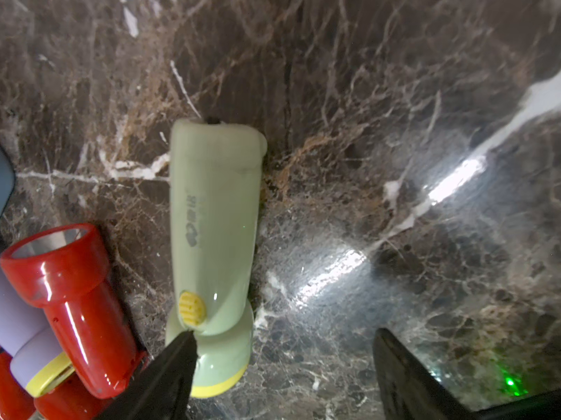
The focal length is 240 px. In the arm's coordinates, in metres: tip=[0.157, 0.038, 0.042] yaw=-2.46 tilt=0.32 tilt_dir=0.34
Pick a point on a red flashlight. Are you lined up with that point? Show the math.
Red flashlight: pixel (55, 266)
Going straight down, the gripper lands at: (307, 281)
Offset right in the picture ≈ -0.149 m
Offset up in the picture ≈ 0.000 m
Picture right, in the arm's axes = (cos(yaw), sin(yaw)) = (cos(-2.46), sin(-2.46)) = (-0.777, -0.630)
Picture up, in the arm's axes = (-sin(yaw), cos(yaw)) = (0.630, -0.777)
Move = offset right × picture right + offset up × picture up = -0.149 × (-0.777, -0.630) + 0.000 × (0.630, -0.777) = (0.116, 0.094) m
Target = tip + move = (0.157, 0.038) + (0.116, 0.094) = (0.273, 0.132) m
Length of the move = √(0.116² + 0.094²) = 0.149 m
Lined up (within 0.02 m)? 0.149 ≥ 0.02, so no
